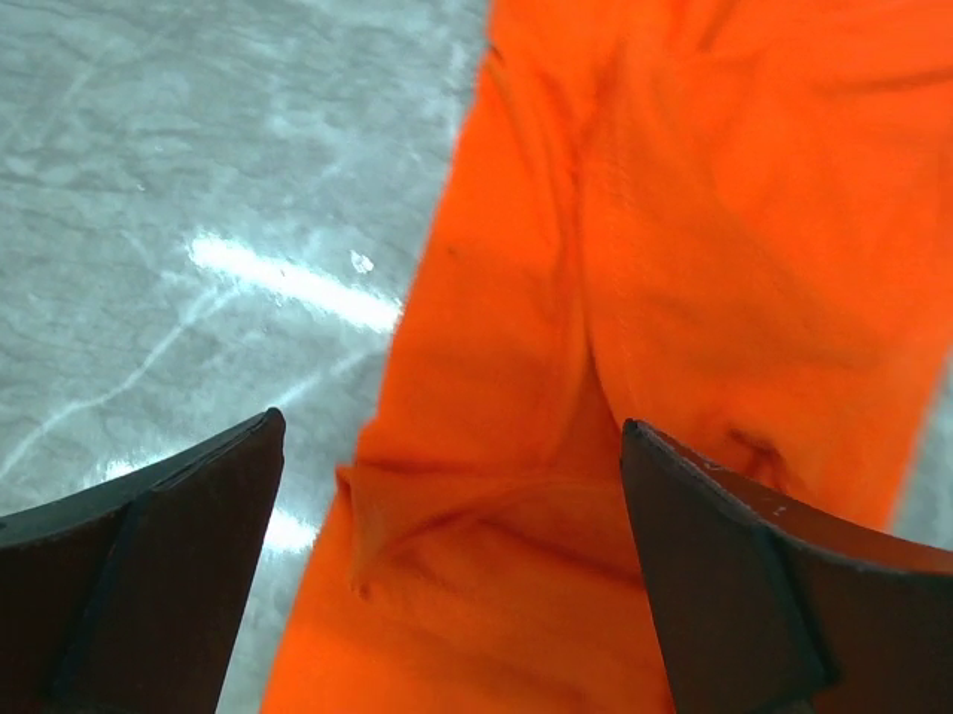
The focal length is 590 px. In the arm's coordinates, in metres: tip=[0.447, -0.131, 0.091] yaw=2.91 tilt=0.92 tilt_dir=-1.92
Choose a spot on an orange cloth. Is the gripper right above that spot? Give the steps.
Orange cloth: at (693, 237)
Where the gripper would land: (433, 414)
Error right in the image ~ 0.091 m
Error up in the image ~ 0.065 m
Image right, in the arm's axes = (cos(yaw), sin(yaw)) = (cos(2.91), sin(2.91)) = (-0.973, 0.230)
Image up, in the arm's axes = (-sin(yaw), cos(yaw)) = (-0.230, -0.973)
Move = error right * image right + error up * image up = 0.091 * (-0.973, 0.230) + 0.065 * (-0.230, -0.973) = (-0.103, -0.042) m
New position = tip + move = (0.447, -0.131) + (-0.103, -0.042) = (0.344, -0.173) m
Length of the move = sqrt((-0.103)**2 + (-0.042)**2) = 0.111 m
Lined up (within 0.02 m)? 0.111 >= 0.02, so no
